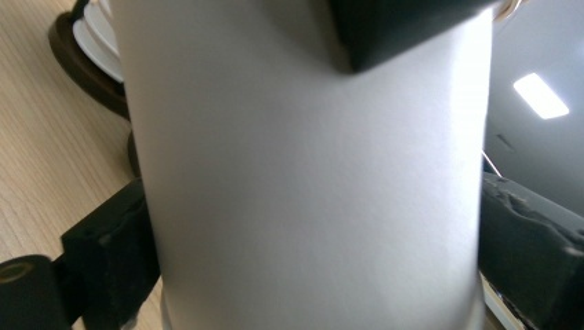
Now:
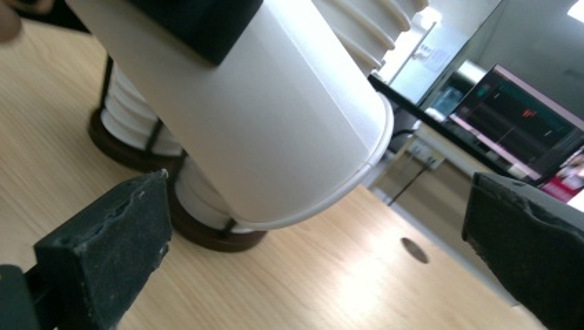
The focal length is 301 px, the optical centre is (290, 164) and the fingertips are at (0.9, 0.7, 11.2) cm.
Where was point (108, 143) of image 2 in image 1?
[72, 56]
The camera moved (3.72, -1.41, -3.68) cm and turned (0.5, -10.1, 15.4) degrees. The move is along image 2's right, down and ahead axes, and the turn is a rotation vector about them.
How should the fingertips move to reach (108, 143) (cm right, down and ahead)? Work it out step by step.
In image 1: (72, 56)
Lens distortion: small
With the camera's turn undone = (72, 56) rotated by (-0.5, 10.1, -15.4) degrees = (127, 119)
Disparity in y = 119 - 143 = -24 px
Pixels from centre = 119 - 164 = -45 px
Depth = (focal length * move down - pixels from centre * move ahead) / disparity = (301 * (-1.41) - (-45) * (-3.68)) / (-24) = (-424.41 - 165.6) / (-24) = -590.01 / (-24) = 24.6 cm
Right of the camera ≈ -15.1 cm
Down from the camera ≈ -1.7 cm
From the fingertips = (right, down, depth) - fingertips = (-15.1, -1.7, 24.6) - (0.9, 0.7, 11.2) = (-16.0, -2.4, 13.4) cm
Is that point where the fingertips would close? no
